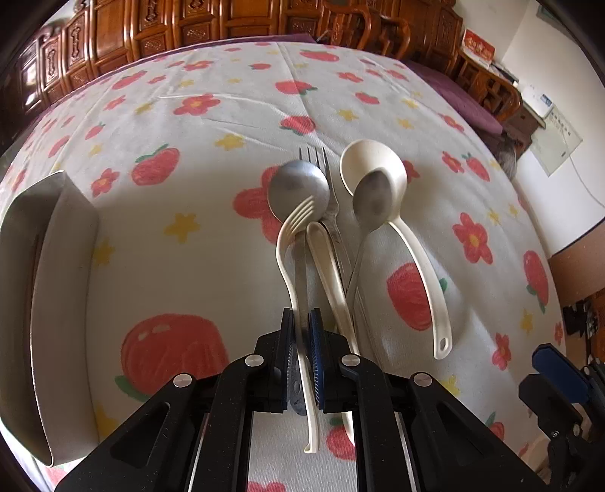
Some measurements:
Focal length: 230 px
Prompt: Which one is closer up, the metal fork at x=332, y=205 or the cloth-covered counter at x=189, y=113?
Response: metal fork

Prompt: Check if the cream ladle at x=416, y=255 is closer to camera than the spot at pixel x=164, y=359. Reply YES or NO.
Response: NO

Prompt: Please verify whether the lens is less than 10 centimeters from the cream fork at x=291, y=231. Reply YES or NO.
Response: NO

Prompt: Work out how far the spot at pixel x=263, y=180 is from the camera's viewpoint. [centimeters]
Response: 17.1

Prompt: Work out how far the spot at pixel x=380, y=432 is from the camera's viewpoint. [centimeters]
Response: 4.5

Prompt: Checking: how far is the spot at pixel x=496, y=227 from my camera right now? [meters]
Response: 0.194

